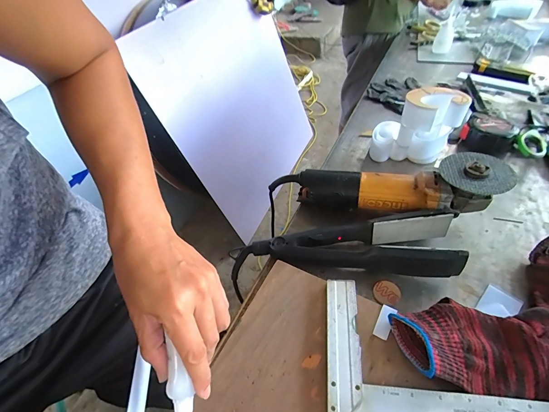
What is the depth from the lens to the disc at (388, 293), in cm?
39.1
